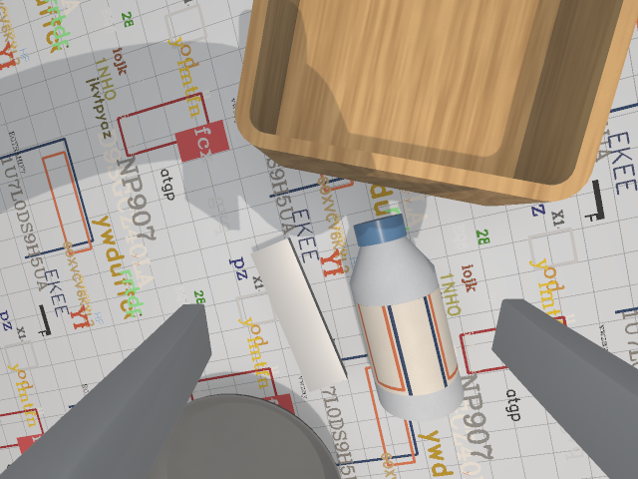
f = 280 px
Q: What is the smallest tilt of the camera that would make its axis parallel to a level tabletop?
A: 83°.
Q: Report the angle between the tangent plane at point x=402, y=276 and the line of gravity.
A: 60°.
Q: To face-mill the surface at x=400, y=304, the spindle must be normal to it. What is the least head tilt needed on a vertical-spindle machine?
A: 3°.
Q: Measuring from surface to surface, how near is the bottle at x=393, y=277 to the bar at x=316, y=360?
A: 23 millimeters.
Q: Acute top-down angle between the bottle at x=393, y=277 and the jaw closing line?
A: 76°.
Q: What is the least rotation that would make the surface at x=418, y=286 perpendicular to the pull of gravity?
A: 23°.
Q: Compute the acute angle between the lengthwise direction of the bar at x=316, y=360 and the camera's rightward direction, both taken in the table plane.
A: 67°.
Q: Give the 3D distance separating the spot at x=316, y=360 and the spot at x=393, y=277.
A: 93 millimeters.
